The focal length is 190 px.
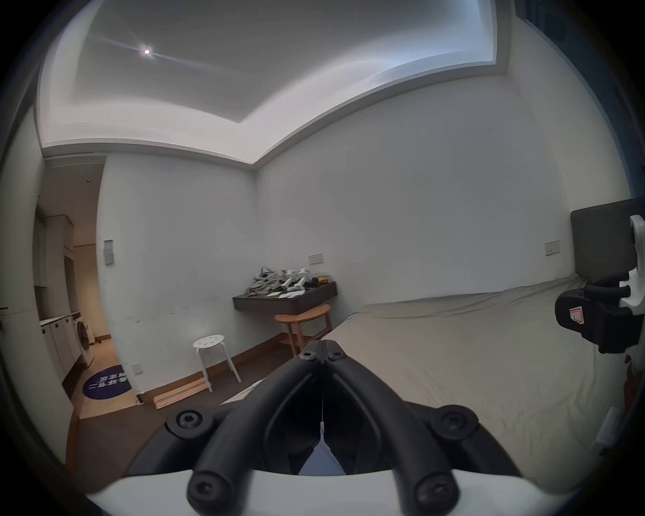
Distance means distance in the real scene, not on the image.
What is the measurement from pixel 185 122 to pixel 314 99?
1.437 m

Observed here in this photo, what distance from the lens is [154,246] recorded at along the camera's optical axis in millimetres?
1298

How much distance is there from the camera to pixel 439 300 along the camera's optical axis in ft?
4.206

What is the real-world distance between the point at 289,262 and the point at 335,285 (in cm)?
64.1

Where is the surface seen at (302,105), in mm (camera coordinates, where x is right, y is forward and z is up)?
(-222, 1674, 1698)

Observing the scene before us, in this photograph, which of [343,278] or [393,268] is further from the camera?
[343,278]

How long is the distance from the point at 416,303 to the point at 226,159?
8.253ft

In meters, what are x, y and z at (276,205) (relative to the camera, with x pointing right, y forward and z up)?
(-0.552, 2.186, 0.643)

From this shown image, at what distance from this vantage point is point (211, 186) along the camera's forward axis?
1845 millimetres

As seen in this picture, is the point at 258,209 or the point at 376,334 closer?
the point at 376,334

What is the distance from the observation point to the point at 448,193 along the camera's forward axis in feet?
3.962

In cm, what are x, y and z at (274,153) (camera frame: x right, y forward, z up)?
(-58.7, 203.9, 127.6)

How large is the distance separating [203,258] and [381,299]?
1.769 meters

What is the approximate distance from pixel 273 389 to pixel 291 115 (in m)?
2.455

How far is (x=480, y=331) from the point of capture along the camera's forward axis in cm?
68.7

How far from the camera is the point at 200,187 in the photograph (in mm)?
1732

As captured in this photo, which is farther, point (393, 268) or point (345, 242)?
point (345, 242)

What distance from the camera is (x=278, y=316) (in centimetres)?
143.0

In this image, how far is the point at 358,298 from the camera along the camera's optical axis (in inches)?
68.49

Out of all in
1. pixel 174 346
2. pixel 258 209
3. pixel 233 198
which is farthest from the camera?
pixel 258 209

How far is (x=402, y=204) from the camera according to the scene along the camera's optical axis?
1426 millimetres

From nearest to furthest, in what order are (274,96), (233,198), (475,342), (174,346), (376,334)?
1. (475,342)
2. (376,334)
3. (174,346)
4. (274,96)
5. (233,198)

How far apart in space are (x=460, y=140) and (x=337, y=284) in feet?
5.603
